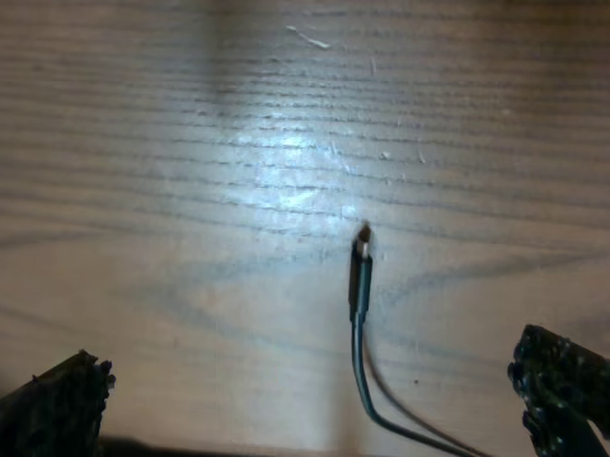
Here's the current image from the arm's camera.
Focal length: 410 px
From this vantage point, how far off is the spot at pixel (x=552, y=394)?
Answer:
3.2 inches, roughly.
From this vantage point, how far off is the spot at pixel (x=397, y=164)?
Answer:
5.6 inches, roughly.
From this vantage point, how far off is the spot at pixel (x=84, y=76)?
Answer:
5.2 inches, roughly.
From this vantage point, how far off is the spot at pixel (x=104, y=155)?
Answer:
5.9 inches, roughly.
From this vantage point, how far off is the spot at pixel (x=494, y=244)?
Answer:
6.4 inches, roughly.
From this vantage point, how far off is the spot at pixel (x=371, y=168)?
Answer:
5.7 inches, roughly.
